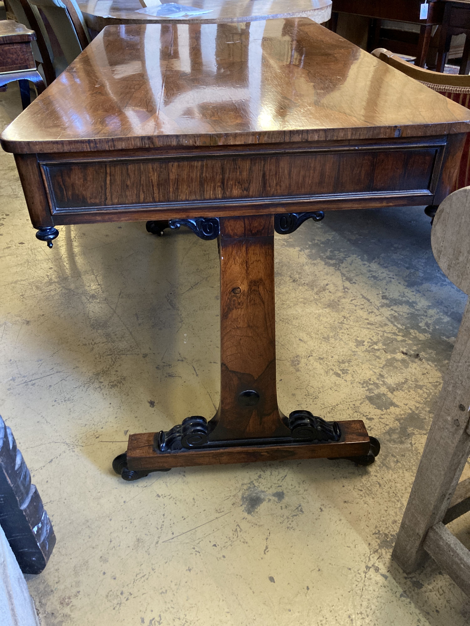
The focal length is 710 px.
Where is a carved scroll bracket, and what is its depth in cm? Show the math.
Location: (294, 221)
Edge pixels: (274, 226), (324, 213)
Size in pixels = sqrt((324 - 274)^2 + (226 - 213)^2) = 52 px
Physical size: about 8.5 cm
Distance from the camera = focal length * physical size / size in pixels = 710 * 8.5 / 52 = 116.1 cm
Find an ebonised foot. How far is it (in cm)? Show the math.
Location: (130, 473)
Edge pixels: (113, 465), (168, 471)
Size in pixels = sqrt((168 - 113)^2 + (471 - 465)^2) = 55 px
Physical size: about 10.8 cm
Distance from the camera = focal length * physical size / size in pixels = 710 * 10.8 / 55 = 139.4 cm
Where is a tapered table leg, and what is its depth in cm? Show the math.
Location: (247, 371)
Edge pixels: (243, 461), (252, 215)
Size in pixels = sqrt((252 - 243)^2 + (461 - 215)^2) = 246 px
Physical size: about 46.5 cm
Distance from the camera = focal length * physical size / size in pixels = 710 * 46.5 / 246 = 134.2 cm
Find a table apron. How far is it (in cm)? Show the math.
Location: (237, 180)
Edge pixels: (24, 190), (454, 168)
Size in pixels = sqrt((454 - 24)^2 + (190 - 168)^2) = 431 px
Physical size: about 64.1 cm
Distance from the camera = focal length * physical size / size in pixels = 710 * 64.1 / 431 = 105.6 cm
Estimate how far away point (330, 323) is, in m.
1.791
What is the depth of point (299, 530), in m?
1.289
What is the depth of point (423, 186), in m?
1.091
